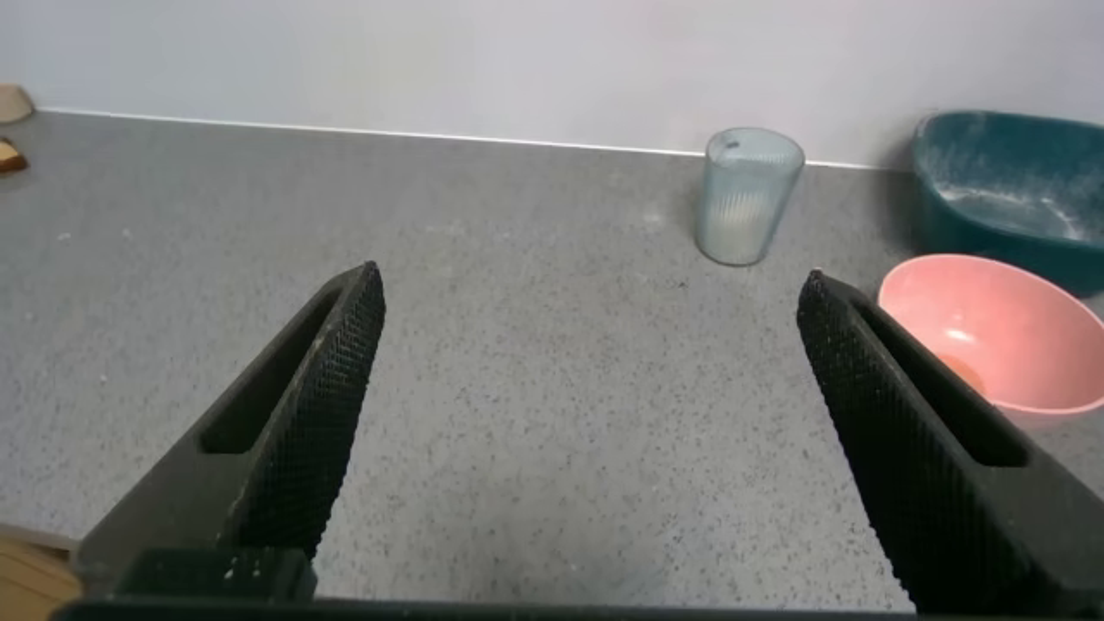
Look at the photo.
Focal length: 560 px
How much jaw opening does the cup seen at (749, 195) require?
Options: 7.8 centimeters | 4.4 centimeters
7.8 centimeters
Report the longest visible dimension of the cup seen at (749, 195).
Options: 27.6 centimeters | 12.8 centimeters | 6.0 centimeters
12.8 centimeters
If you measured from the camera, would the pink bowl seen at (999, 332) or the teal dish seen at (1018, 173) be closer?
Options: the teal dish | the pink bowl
the pink bowl
